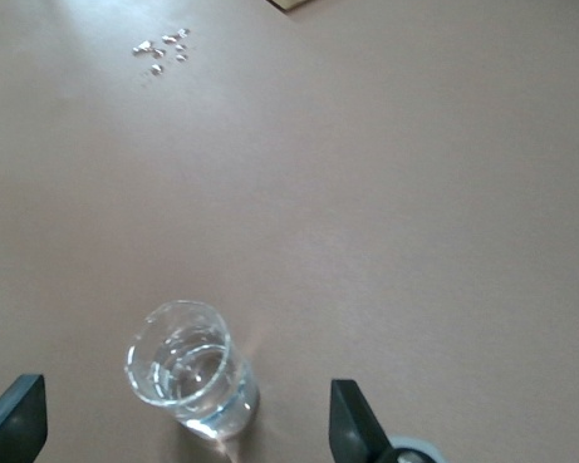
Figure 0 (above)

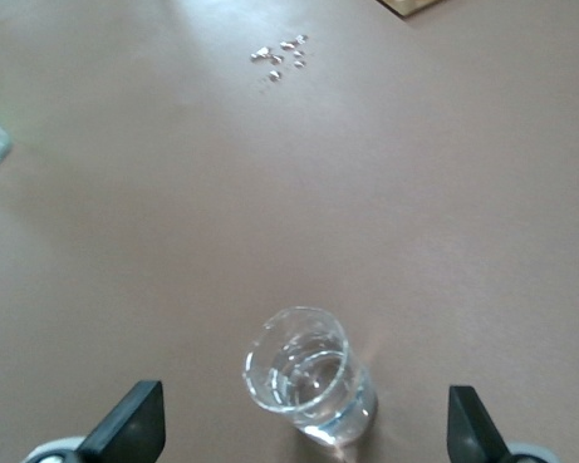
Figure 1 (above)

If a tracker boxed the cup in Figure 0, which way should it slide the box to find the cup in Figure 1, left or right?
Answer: right
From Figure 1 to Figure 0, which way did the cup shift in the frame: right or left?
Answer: left
